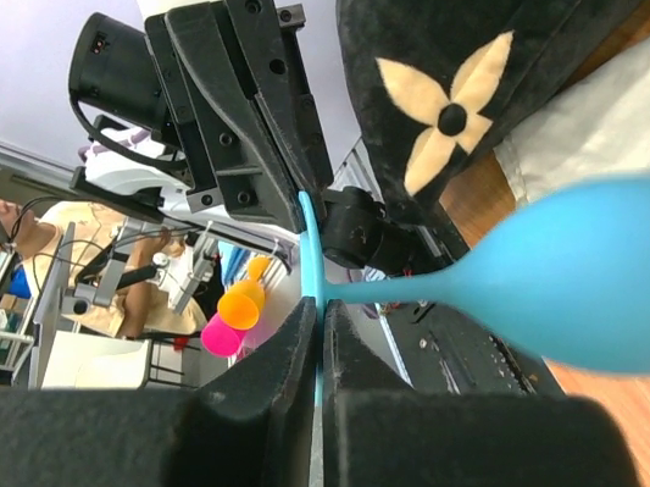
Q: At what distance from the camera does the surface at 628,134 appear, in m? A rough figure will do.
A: Along the camera's viewing axis, the surface at 628,134 is 0.40 metres out.
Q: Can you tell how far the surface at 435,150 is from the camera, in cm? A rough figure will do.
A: The estimated depth of the surface at 435,150 from the camera is 45 centimetres.
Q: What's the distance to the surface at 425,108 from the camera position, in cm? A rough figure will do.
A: Along the camera's viewing axis, the surface at 425,108 is 44 centimetres out.
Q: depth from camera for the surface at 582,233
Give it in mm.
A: From the viewpoint of this photo, the surface at 582,233 is 156 millimetres away.
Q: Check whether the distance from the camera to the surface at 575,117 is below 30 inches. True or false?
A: True.
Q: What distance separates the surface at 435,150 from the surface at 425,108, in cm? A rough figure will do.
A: The actual distance between the surface at 435,150 and the surface at 425,108 is close to 4 centimetres.
